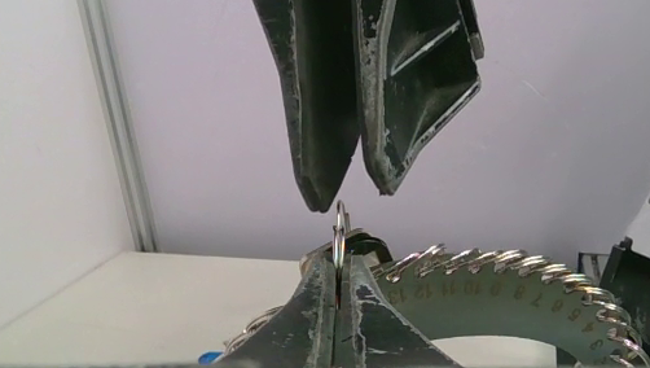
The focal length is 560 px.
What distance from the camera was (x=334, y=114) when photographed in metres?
0.17

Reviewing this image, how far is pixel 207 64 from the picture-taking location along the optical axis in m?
0.88

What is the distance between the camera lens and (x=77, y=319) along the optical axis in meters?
0.76

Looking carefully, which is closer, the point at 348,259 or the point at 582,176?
the point at 348,259

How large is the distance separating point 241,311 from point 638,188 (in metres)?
0.55

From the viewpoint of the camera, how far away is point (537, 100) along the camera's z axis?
0.73 metres

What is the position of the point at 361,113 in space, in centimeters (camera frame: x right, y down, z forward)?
(1.0, -1.9, 15.0)

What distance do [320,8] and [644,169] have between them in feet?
2.21

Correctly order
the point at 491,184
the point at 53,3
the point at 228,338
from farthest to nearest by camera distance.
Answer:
the point at 53,3 → the point at 491,184 → the point at 228,338

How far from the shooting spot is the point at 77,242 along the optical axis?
88.3 centimetres

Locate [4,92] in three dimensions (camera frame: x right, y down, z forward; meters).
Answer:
(-0.427, -0.122, 0.764)

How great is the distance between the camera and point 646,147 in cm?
69.9

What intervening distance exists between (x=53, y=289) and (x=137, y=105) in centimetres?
31.9

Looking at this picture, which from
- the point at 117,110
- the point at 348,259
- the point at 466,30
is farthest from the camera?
the point at 117,110

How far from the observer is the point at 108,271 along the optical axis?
91.0 cm

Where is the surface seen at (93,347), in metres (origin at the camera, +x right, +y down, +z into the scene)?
(-0.283, 0.201, 0.688)

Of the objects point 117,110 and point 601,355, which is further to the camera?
point 117,110

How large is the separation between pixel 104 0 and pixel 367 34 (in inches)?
33.91

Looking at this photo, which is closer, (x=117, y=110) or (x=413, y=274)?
(x=413, y=274)

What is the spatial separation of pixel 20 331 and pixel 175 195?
32.3 cm

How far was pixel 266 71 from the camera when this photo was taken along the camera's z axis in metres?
0.84

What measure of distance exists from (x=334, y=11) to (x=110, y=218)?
0.86 m

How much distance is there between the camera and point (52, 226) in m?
0.84
